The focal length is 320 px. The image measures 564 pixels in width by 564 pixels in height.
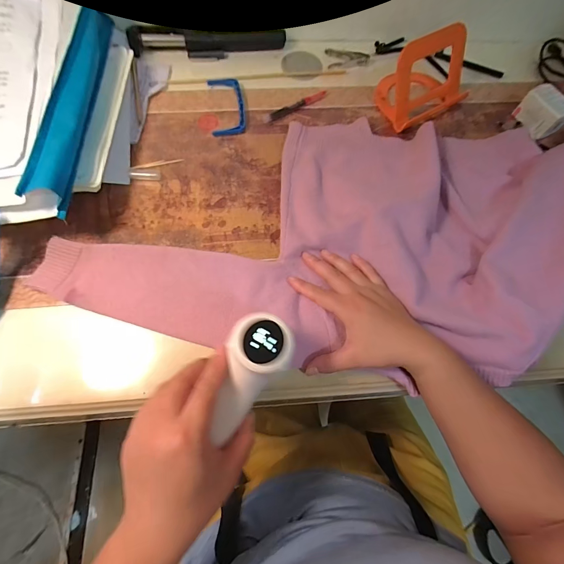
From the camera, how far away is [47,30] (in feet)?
1.35

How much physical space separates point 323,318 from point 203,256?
0.16 meters

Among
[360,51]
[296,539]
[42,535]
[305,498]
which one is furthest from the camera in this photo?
[42,535]

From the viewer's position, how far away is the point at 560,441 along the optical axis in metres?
1.06

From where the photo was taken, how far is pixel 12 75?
15.23 inches

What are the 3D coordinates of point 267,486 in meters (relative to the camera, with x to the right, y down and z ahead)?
(-0.017, 0.239, 0.372)

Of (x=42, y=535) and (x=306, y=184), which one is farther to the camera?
(x=42, y=535)

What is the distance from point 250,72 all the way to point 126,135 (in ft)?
0.73

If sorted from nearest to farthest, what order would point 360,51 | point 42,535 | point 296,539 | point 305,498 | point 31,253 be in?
point 296,539 < point 305,498 < point 31,253 < point 360,51 < point 42,535

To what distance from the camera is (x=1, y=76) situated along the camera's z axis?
1.264 feet

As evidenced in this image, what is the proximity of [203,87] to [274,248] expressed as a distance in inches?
11.92

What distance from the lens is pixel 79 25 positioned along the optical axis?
0.40m

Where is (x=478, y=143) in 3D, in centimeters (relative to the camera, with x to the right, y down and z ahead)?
(29.2, -20.4, 47.0)

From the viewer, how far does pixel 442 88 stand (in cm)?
50.1

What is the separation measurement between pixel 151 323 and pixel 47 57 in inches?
14.35

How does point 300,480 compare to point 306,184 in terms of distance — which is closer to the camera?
point 300,480

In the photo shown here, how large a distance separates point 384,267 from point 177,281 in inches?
9.64

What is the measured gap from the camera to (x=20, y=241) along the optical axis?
14.97 inches

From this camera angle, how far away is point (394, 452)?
49.2 centimetres

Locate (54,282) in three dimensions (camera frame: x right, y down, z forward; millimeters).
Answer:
(-258, 1, 359)

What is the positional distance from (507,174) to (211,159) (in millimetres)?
417

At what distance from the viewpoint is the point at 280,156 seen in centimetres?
45.1

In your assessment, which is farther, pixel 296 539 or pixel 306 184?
pixel 306 184
